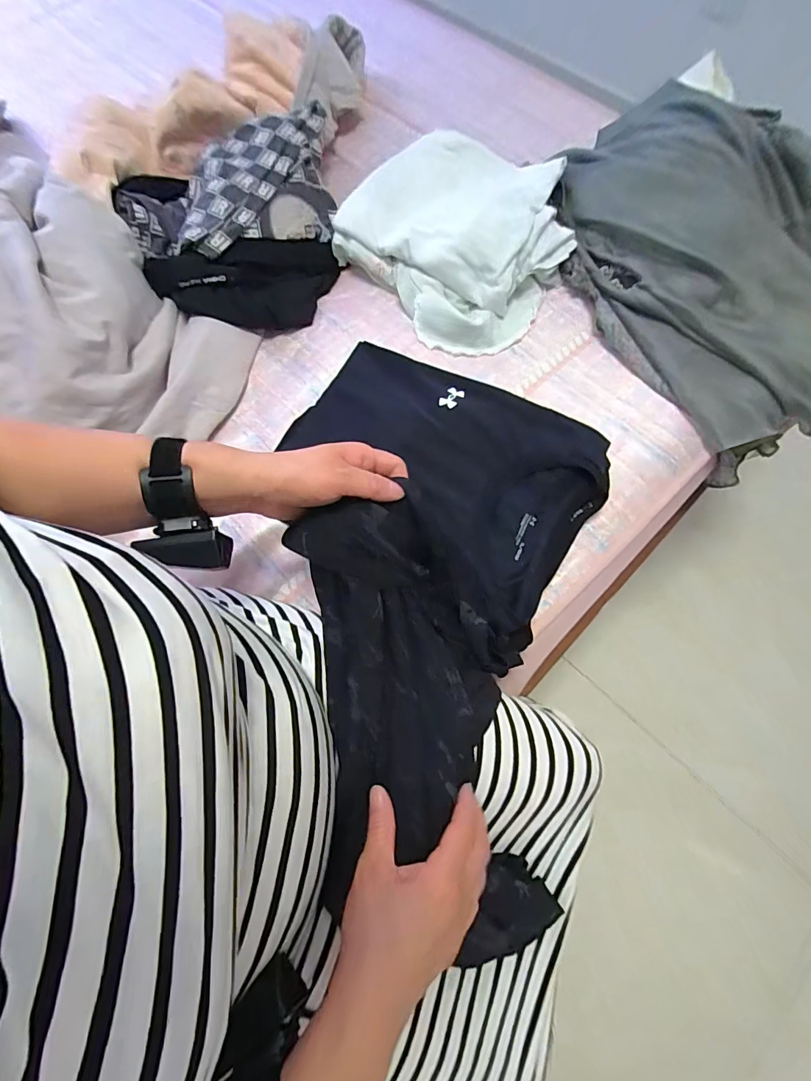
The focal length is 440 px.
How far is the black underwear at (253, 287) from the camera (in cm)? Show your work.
Endpoints: (142, 271), (341, 271)
Real size: about 27.3 cm
Size in the image = 341 - 142 = 199 px
Depth = focal length * real size / size in the image = 440 * 27.3 / 199 = 60.4 cm
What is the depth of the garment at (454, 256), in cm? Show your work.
Endpoints: (332, 242), (577, 242)
Real size: about 34.4 cm
Size in the image = 577 - 332 = 245 px
Depth = focal length * real size / size in the image = 440 * 34.4 / 245 = 61.8 cm
